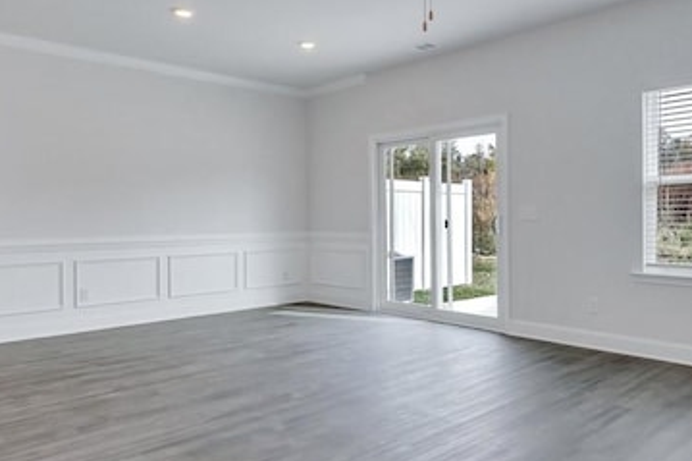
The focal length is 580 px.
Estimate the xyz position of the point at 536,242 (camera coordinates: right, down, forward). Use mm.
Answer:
(1756, 102, 5186)

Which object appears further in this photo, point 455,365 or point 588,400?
point 455,365

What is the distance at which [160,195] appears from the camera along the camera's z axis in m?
6.46

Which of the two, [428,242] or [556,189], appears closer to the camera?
[556,189]

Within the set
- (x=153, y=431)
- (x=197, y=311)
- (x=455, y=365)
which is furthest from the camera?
(x=197, y=311)

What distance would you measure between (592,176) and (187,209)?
4321 mm

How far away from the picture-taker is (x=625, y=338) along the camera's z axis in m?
4.58

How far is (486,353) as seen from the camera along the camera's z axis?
15.3 feet

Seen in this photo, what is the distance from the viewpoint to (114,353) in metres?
4.95

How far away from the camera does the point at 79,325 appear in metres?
5.91

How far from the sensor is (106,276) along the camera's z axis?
6080 millimetres

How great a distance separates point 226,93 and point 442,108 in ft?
8.65

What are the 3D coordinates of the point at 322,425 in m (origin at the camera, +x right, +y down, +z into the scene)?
(-0.12, 1.06, 3.21)

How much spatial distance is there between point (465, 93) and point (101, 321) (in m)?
4.35

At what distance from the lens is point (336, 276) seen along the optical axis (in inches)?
289

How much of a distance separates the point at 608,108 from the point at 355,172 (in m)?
3.17

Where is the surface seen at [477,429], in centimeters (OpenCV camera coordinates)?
(71, 106, 308)

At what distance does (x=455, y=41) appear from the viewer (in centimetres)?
552

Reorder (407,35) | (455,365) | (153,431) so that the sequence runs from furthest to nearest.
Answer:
(407,35) > (455,365) > (153,431)

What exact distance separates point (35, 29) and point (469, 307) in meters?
4.81

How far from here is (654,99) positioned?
4430 mm

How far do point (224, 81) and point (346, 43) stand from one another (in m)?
1.95

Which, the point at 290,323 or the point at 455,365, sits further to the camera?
the point at 290,323
